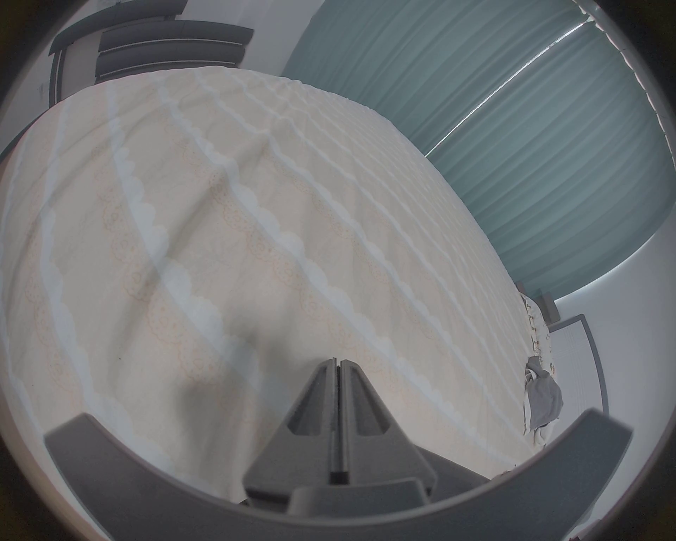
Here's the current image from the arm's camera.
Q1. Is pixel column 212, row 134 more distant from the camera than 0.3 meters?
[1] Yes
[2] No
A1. [2] No

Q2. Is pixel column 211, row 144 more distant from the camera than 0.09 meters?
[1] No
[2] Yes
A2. [2] Yes

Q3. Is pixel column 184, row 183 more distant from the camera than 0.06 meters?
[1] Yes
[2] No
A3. [1] Yes

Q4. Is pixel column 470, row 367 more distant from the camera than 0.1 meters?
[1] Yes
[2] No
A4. [1] Yes

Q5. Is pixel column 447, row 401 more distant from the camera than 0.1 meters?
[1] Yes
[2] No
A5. [1] Yes

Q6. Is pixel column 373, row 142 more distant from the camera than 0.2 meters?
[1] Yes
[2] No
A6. [1] Yes

